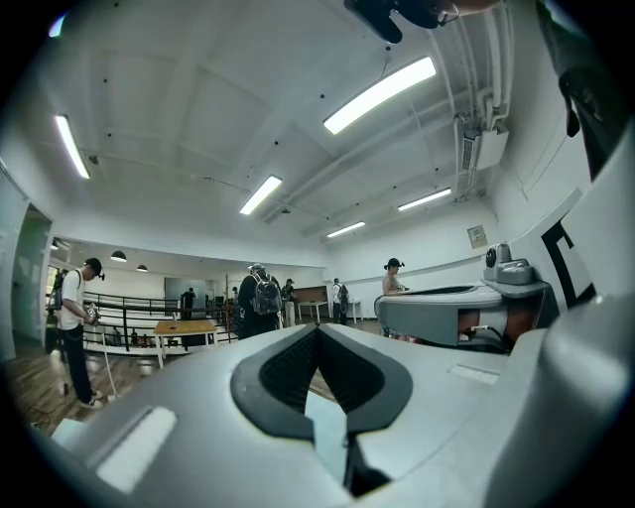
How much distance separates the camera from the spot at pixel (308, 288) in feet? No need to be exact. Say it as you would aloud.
Twenty feet.
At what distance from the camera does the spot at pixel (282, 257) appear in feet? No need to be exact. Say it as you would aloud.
Fourteen feet.
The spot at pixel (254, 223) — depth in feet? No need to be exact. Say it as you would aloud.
Thirteen feet.
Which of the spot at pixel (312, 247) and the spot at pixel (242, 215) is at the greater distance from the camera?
The spot at pixel (312, 247).
